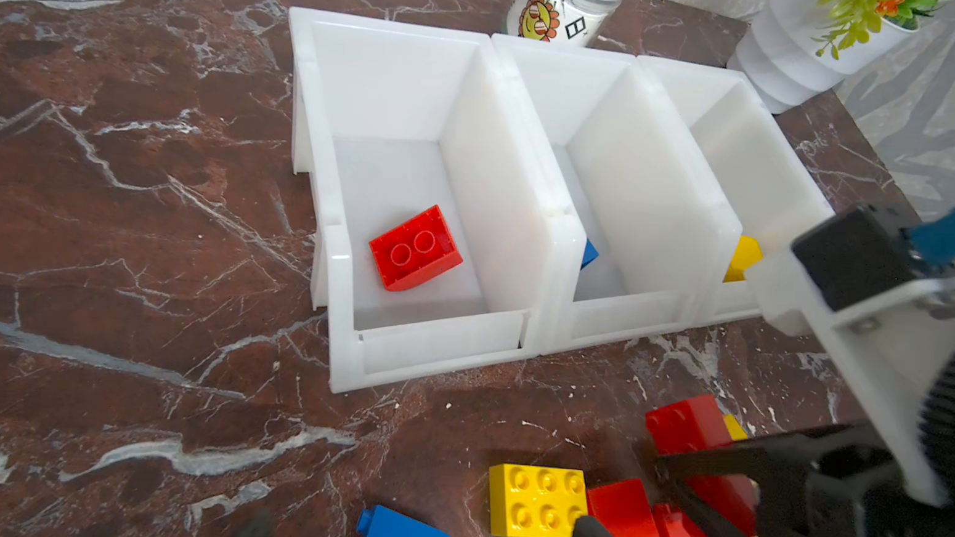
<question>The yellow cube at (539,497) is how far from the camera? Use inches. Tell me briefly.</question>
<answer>Looks like 8.5 inches.</answer>
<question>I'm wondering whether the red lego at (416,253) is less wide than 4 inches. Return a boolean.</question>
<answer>true</answer>
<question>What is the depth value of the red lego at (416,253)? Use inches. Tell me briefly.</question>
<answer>Looks like 9.8 inches.</answer>
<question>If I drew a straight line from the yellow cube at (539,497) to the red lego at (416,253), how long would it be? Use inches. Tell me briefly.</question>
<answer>About 5.6 inches apart.</answer>
